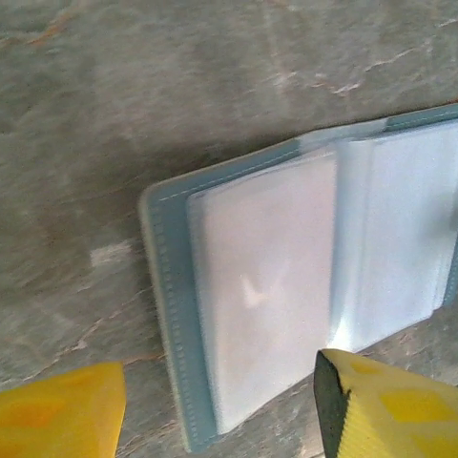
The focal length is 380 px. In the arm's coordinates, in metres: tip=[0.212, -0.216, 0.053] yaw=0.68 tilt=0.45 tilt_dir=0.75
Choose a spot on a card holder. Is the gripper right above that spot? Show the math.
Card holder: at (176, 221)
Going straight down, the gripper lands at: (178, 306)
Offset right in the image ≈ 0.001 m
Offset up in the image ≈ 0.029 m
Image right, in the arm's axes = (cos(yaw), sin(yaw)) = (cos(0.68), sin(0.68)) = (0.778, 0.629)
Image up, in the arm's axes = (-sin(yaw), cos(yaw)) = (-0.629, 0.778)
Move = offset right × image right + offset up × image up = 0.001 × (0.778, 0.629) + 0.029 × (-0.629, 0.778) = (-0.017, 0.023) m
Target = tip + move = (0.212, -0.216) + (-0.017, 0.023) = (0.195, -0.193) m
Distance to move = √((-0.017)² + 0.023²) = 0.029 m
Lined up (within 0.02 m)? 0.029 ≥ 0.02, so no
